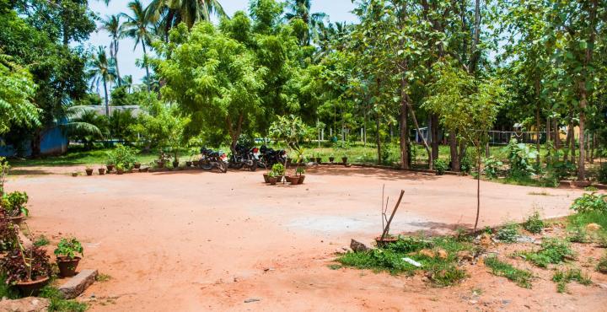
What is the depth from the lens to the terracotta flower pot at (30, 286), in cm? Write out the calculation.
Edges: (15, 286), (49, 279)
Real size parallel to the image plane ≈ 36.8 cm
Apparent size = √((49 - 15)² + (286 - 279)²) = 35 px
Focal length ≈ 470 px
Depth = focal length · real size / apparent size = 470 · 36.8 / 35 = 494.2 cm
